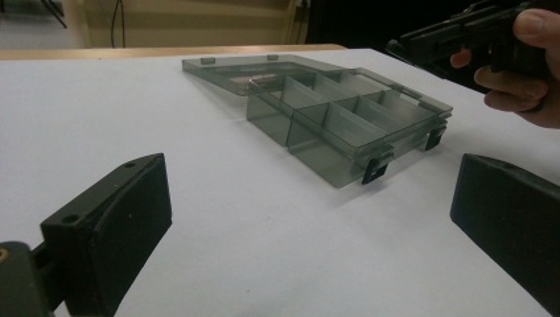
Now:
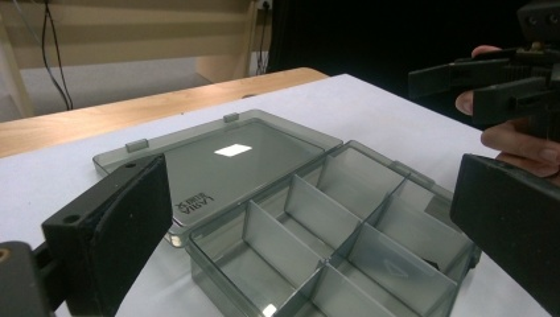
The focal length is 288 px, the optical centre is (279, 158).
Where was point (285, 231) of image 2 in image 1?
[307, 89]
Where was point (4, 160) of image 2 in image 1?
[126, 58]
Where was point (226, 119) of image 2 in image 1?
[269, 57]
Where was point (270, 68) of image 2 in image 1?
hidden
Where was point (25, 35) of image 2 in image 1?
[100, 17]
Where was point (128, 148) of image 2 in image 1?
[202, 61]
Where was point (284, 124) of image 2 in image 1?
[312, 63]
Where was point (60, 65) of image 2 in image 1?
[123, 45]
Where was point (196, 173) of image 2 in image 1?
[247, 78]
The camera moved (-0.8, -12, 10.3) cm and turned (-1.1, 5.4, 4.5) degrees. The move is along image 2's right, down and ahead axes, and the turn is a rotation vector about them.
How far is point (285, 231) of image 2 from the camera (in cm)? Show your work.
In image 1: (307, 89)
Lens distortion: small
Corrected for the turn = (307, 89) rotated by (1.1, -5.4, -4.5) degrees = (274, 82)
Shift in y = 82 − 231 = -149 px
Pixels from centre = 82 − 158 = -76 px
Depth = (focal length × move down − pixels from centre × move ahead) ÷ shift = (288 × (-12) − (-76) × 10.3) ÷ (-149) = (-3456 − (-782.8)) ÷ (-149) = -2673.2 ÷ (-149) = 17.9 cm
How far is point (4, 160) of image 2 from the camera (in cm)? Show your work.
In image 1: (126, 58)
Lens distortion: small
Corrected for the turn = (126, 58) rotated by (1.1, -5.4, -4.5) degrees = (80, 60)
Shift in y = 60 − 160 = -100 px
Pixels from centre = 60 − 158 = -98 px
Depth = (focal length × move down − pixels from centre × move ahead) ÷ shift = (288 × (-12) − (-98) × 10.3) ÷ (-100) = (-3456 − (-1009.4)) ÷ (-100) = -2446.6 ÷ (-100) = 24.5 cm
